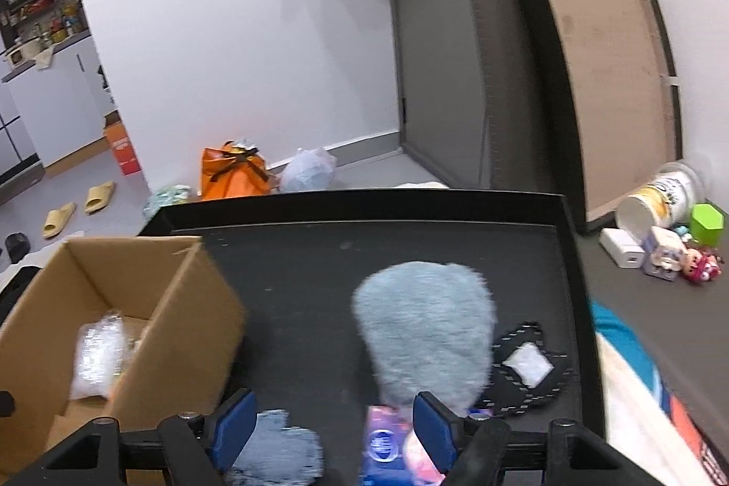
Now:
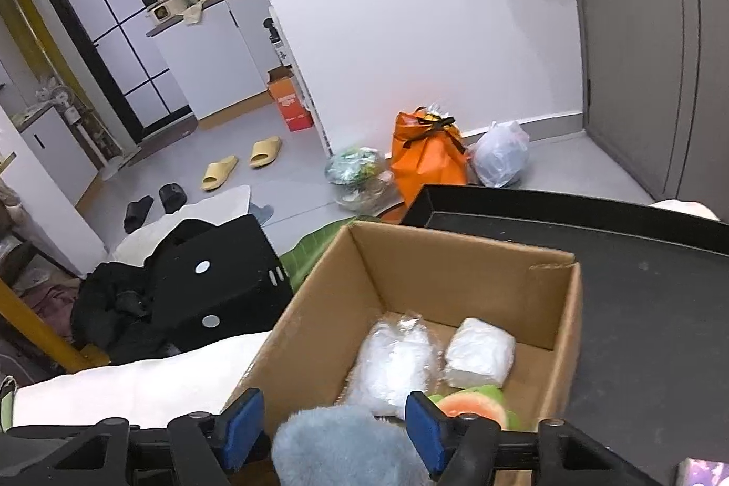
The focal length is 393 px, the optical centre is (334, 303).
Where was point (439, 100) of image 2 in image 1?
[252, 135]
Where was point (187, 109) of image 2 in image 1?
[35, 157]
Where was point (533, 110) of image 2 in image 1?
[346, 134]
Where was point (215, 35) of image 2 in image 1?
[63, 80]
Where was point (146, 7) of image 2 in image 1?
[5, 50]
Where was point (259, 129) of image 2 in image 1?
[97, 175]
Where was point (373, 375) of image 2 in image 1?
[81, 362]
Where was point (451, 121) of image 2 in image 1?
[254, 151]
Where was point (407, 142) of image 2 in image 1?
[213, 176]
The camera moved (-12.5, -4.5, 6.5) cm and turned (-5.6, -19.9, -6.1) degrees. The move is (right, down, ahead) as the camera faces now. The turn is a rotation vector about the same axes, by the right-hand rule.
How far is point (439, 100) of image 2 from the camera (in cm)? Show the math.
In image 1: (252, 135)
Lens distortion: too large to triangulate
Estimated depth ≈ 106.7 cm
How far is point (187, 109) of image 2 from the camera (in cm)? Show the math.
In image 1: (35, 157)
Lens distortion: too large to triangulate
Estimated depth ≈ 252.8 cm
